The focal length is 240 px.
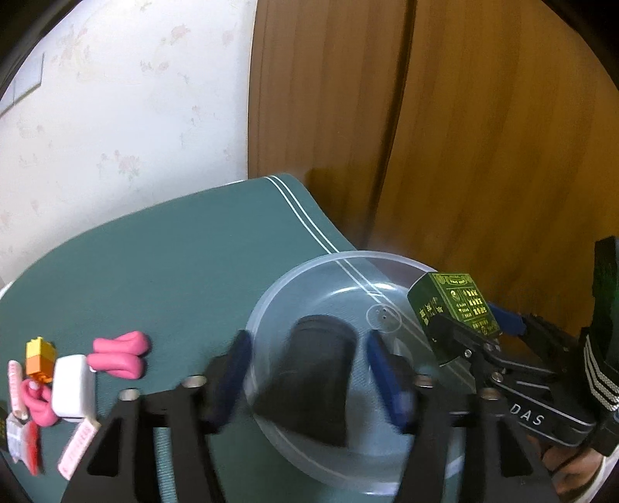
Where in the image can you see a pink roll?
(16,387)

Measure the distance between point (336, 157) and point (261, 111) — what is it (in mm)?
246

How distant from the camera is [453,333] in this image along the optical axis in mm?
123

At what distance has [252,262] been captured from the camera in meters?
0.26

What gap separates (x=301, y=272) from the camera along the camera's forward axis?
0.23 metres

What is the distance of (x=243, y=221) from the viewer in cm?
29.5

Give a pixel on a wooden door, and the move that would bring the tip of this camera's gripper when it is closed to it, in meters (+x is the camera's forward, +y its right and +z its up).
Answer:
[464,136], offset (0.033, 0.145, 0.161)

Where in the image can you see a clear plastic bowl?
[279, 302]

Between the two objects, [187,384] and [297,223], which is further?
[297,223]

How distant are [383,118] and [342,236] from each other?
16.5 cm

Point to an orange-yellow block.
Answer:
(41, 354)

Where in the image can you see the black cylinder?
[317, 383]

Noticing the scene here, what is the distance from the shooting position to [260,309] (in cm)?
19.1

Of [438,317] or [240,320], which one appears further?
[240,320]

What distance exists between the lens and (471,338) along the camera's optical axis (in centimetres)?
11.4

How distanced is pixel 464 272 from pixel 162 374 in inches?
12.56

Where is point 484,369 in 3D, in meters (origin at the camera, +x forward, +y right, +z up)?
(0.089, 0.087, -0.050)

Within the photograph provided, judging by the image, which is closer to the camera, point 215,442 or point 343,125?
point 215,442

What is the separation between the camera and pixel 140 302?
20.5cm

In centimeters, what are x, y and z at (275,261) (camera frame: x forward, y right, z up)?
(27.0, -4.0, 1.0)

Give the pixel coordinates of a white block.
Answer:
(72, 387)

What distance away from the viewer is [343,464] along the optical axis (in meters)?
0.12

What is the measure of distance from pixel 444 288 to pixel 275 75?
44.9 centimetres
